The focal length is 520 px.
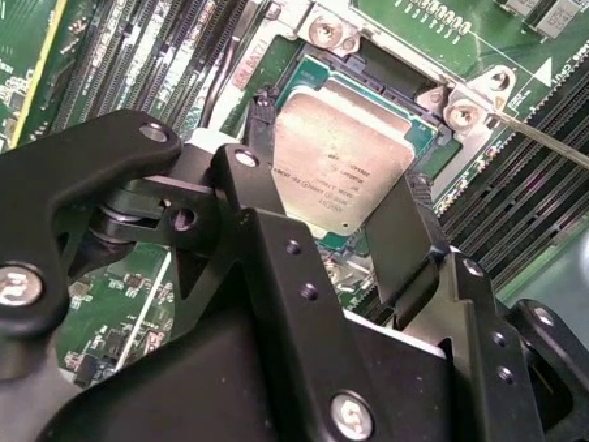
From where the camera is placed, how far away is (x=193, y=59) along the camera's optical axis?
0.14 meters

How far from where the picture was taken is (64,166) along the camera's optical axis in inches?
3.38

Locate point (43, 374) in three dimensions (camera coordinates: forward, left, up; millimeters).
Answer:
(66, 31, -19)

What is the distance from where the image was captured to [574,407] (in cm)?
10.0

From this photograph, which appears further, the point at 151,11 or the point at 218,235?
the point at 151,11

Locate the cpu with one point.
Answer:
(336,158)

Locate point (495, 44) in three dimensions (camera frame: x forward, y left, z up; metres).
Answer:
(0.138, -0.055, 0.048)

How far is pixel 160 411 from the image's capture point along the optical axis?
0.06m

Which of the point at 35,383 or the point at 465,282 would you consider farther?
the point at 465,282

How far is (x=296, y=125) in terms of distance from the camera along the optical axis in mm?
145

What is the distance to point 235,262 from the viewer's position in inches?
3.64

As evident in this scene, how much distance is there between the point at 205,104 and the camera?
14.7cm

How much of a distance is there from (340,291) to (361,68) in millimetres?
83

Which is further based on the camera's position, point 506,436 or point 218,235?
point 218,235

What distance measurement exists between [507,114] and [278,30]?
6.6 cm

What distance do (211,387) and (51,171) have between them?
44 millimetres

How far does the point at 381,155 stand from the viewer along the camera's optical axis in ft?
0.49
